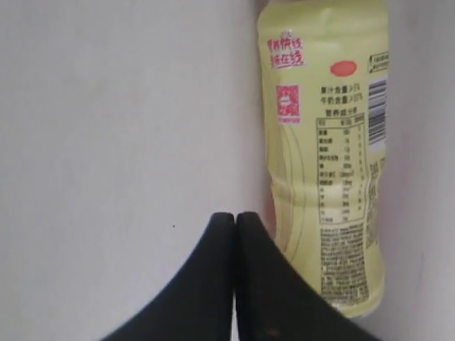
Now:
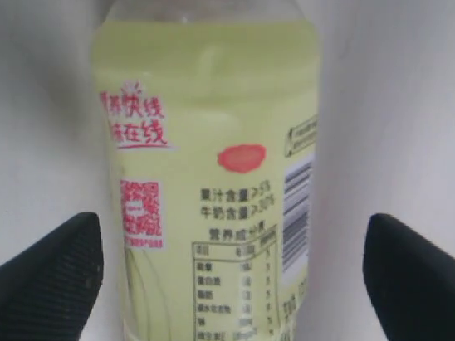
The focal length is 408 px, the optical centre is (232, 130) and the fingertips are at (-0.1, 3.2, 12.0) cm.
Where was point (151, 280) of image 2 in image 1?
[293, 141]
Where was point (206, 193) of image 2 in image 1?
[324, 89]
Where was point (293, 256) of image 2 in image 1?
[375, 138]
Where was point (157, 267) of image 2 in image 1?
[296, 134]
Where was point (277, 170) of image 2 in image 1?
[363, 78]
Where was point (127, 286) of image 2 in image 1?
[279, 148]
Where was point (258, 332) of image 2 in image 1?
[354, 174]
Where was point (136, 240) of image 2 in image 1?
[285, 119]
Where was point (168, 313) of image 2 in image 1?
[302, 161]
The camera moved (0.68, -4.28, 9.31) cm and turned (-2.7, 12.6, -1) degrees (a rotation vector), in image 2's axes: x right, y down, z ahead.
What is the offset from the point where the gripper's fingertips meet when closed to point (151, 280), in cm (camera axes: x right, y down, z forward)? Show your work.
Match in image 1: (293, 141)
Lens distortion: small
Without the rotation = (293, 141) rotated by (2.7, -12.6, 1) degrees = (203, 122)
Shift in y = 122 - 280 = -158 px
Pixels from centre = 122 - 130 = -8 px
Depth = (focal length × move down - pixels from centre × move ahead) / shift = (408 × (-4.28) - (-8) × 9.31) / (-158) = (-1746.24 - (-74.48)) / (-158) = -1671.76 / (-158) = 10.6 cm
Right of the camera = (x - centre x) × depth / focal length = (151 - 232) × 10.6 / 408 = -2.1 cm
Down from the camera = (y - centre y) × depth / focal length = (280 - 130) × 10.6 / 408 = 3.9 cm
Offset = (right, down, depth) - fingertips = (-2.1, 3.9, 10.6) - (-0.1, 3.2, 12.0) = (-2.0, 0.7, -1.4) cm
Between the fingers? maybe
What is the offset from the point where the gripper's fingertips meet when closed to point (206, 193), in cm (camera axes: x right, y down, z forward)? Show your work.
Match in image 1: (324, 89)
Lens distortion: small
Without the rotation = (324, 89) rotated by (2.7, -12.6, 1) degrees = (234, 71)
Shift in y = 71 - 193 = -122 px
Pixels from centre = 71 - 130 = -59 px
Depth = (focal length × move down - pixels from centre × move ahead) / shift = (408 × (-4.28) - (-59) × 9.31) / (-122) = (-1746.24 - (-549.29)) / (-122) = -1196.95 / (-122) = 9.8 cm
Right of the camera = (x - centre x) × depth / focal length = (206 - 232) × 9.8 / 408 = -0.6 cm
Down from the camera = (y - centre y) × depth / focal length = (193 - 130) × 9.8 / 408 = 1.5 cm
Offset = (right, down, depth) - fingertips = (-0.6, 1.5, 9.8) - (-0.1, 3.2, 12.0) = (-0.5, -1.7, -2.2) cm
Between the fingers? no
